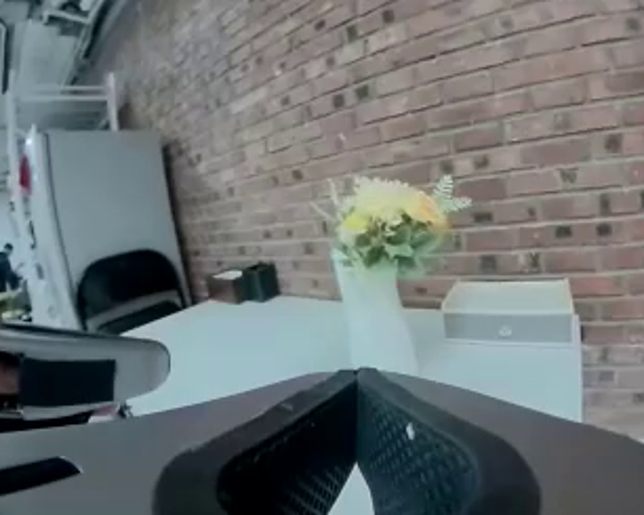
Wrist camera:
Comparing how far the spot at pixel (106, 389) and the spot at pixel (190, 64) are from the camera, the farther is the spot at pixel (190, 64).
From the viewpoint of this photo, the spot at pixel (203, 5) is 104.1 cm away.
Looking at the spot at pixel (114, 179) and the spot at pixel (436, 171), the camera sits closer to the spot at pixel (436, 171).
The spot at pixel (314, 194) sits 93.4 cm from the camera.
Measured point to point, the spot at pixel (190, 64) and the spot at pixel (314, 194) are 86.7 cm apart.
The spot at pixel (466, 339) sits 57.0 cm from the camera.
